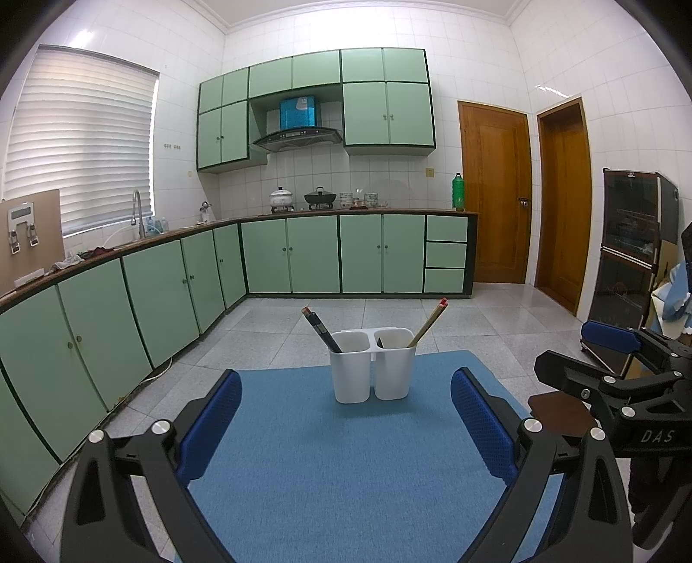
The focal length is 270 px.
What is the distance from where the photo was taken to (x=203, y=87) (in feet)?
6.003

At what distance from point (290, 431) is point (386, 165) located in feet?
8.210

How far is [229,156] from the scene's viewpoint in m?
2.103

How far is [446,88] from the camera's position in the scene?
192.7 cm

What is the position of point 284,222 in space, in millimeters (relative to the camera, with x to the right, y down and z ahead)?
(-515, -611, 2180)

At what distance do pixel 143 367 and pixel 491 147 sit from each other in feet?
11.049

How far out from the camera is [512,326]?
1669 millimetres

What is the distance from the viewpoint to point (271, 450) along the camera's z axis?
0.355 m

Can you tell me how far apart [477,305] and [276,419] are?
2.058 meters

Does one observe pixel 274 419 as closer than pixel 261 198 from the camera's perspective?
Yes

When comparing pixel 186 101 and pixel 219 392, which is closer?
pixel 219 392

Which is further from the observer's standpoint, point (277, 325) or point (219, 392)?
point (277, 325)

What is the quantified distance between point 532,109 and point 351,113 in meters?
2.025

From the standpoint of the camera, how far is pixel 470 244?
202.0cm

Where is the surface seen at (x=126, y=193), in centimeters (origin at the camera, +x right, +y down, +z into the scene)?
(-164.6, -75.4, 138.4)

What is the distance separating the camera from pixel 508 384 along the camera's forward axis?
1.107 meters

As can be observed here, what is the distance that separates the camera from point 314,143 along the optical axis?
2.306 m
